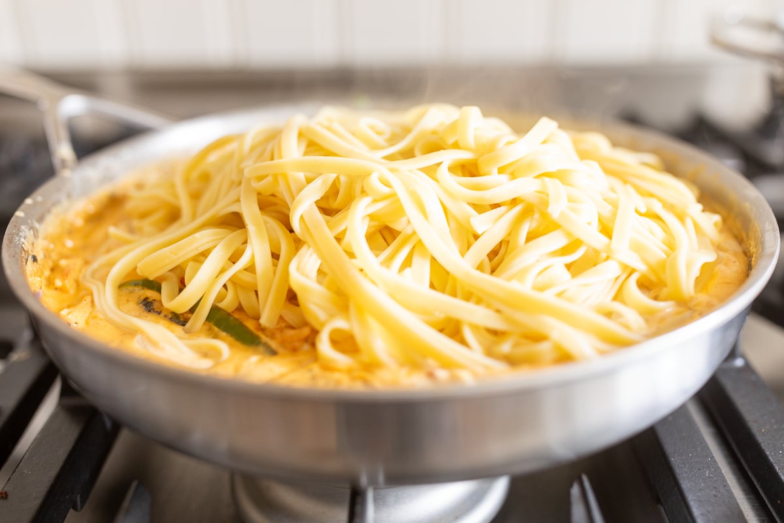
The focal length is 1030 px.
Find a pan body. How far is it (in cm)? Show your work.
Pixel: (397, 417)
Endpoints: (51, 357), (721, 357)
Size in pixels = 721 - 51 = 670 px
Real size: about 24.6 cm
Distance = focal length * real size / size in pixels = 1030 * 24.6 / 670 = 37.8 cm
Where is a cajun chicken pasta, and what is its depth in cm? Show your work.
Pixel: (389, 252)
Endpoints: (27, 269), (734, 242)
Size in pixels = sqrt((734 - 27)^2 + (269 - 242)^2) = 708 px
Real size: about 31.9 cm
Distance = focal length * real size / size in pixels = 1030 * 31.9 / 708 = 46.4 cm
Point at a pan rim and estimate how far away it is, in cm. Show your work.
Pixel: (408, 393)
Endpoints: (13, 288), (754, 294)
Size in pixels = sqrt((754 - 13)^2 + (294 - 288)^2) = 741 px
Real size: about 26.9 cm
Distance = focal length * real size / size in pixels = 1030 * 26.9 / 741 = 37.4 cm
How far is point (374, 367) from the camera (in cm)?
40.8
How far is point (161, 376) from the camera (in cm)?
36.9
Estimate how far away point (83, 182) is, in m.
0.57
